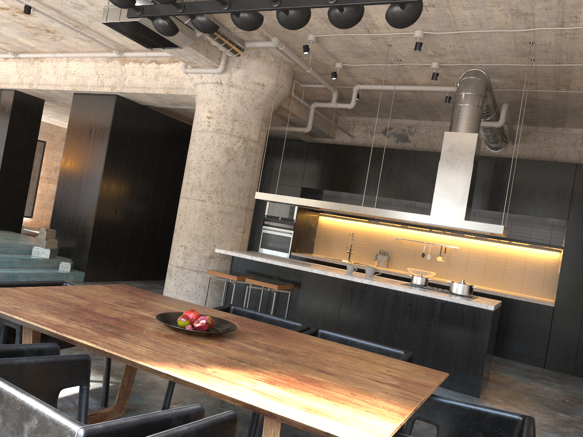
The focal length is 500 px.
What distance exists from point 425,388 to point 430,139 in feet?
25.1

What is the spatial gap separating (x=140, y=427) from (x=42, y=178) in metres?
17.1

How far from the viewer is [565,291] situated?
7.27m

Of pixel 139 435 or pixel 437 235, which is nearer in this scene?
pixel 139 435

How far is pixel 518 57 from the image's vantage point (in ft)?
19.3

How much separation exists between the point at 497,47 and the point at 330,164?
12.8 ft

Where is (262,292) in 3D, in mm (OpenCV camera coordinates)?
(-376, 944, 6468)

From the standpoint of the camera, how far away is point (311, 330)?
3411mm

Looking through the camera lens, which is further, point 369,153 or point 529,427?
point 369,153

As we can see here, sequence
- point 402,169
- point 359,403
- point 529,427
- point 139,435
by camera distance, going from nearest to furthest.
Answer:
point 139,435 → point 359,403 → point 529,427 → point 402,169

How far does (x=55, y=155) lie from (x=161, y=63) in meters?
11.2

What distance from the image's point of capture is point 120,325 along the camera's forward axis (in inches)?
100

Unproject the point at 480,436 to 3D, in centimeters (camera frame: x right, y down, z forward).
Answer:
(87, 100, 231)

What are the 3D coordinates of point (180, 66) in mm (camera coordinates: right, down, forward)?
(-1611, -2196, 7306)

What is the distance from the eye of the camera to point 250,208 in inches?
284

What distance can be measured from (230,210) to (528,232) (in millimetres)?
5071

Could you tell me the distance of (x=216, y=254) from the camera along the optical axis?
687 centimetres

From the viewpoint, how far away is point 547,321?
7.33m

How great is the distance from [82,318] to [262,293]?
13.1 ft

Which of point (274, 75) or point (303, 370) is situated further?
point (274, 75)

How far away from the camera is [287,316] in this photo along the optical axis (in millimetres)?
6533

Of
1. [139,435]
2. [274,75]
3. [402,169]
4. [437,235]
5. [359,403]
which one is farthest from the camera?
[437,235]

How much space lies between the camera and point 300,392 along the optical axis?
196 cm
